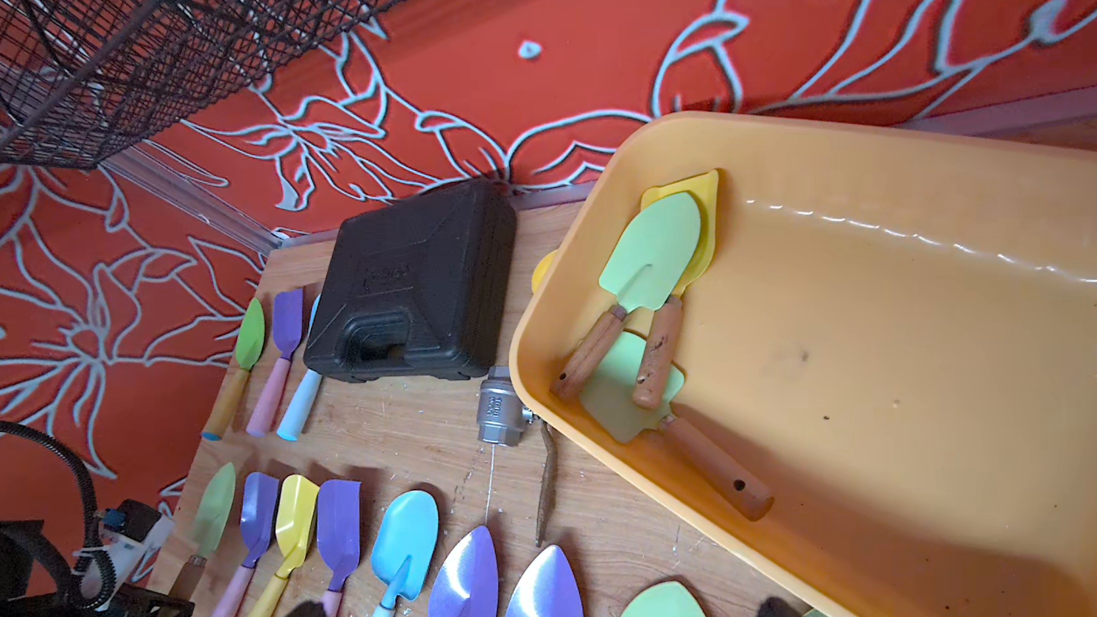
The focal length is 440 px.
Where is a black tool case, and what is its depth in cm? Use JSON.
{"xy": [407, 317], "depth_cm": 44.0}
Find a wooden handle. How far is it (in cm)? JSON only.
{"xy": [736, 484], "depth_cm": 28.2}
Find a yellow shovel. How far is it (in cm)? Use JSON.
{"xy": [298, 501], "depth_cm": 50.1}
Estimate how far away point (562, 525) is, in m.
0.366
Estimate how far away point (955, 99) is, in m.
0.326
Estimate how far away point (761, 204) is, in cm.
35.8
